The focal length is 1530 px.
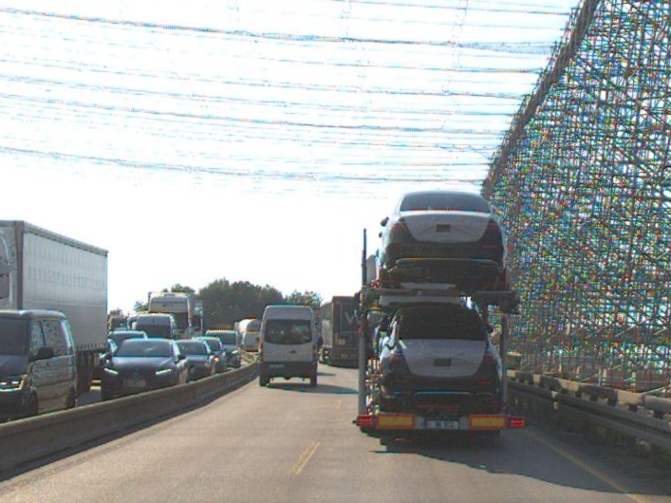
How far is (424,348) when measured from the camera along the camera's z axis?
73.0 ft

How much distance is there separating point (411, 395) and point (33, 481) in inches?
276

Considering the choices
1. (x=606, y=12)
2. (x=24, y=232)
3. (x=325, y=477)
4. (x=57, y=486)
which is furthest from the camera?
(x=606, y=12)

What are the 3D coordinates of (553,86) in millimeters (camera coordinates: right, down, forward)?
(11306, -8163, 79256)

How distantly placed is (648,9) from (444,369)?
31.3 m

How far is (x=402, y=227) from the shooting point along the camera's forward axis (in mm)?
22459

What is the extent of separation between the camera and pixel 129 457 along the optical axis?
20162mm

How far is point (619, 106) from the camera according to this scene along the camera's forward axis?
51417 mm

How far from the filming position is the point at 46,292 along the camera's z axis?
3789cm

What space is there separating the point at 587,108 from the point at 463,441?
38.5 meters

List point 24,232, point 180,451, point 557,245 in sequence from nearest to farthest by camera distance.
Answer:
point 180,451, point 24,232, point 557,245

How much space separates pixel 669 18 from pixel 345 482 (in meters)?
33.9

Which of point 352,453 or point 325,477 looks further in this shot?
point 352,453

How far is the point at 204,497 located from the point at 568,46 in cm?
6438

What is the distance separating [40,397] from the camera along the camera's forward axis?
23791mm

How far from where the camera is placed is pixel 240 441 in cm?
2352

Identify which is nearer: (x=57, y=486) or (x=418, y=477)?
(x=57, y=486)

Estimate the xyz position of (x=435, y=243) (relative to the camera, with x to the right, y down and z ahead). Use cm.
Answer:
(145, -11, 2223)

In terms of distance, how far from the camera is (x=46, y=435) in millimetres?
20642

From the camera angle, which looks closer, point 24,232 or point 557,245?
point 24,232

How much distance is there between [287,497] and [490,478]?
3.36 metres

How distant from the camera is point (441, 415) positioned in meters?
25.8

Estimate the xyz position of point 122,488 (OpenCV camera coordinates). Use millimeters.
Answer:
(-2215, 2360, 16203)
